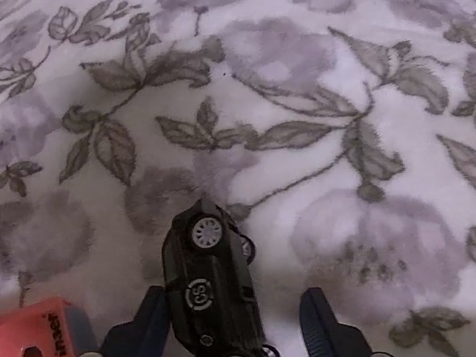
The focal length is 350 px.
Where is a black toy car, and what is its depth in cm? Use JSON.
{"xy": [214, 309], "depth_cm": 10.2}
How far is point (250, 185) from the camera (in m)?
0.15
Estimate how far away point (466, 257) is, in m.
0.13
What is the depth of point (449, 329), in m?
0.12
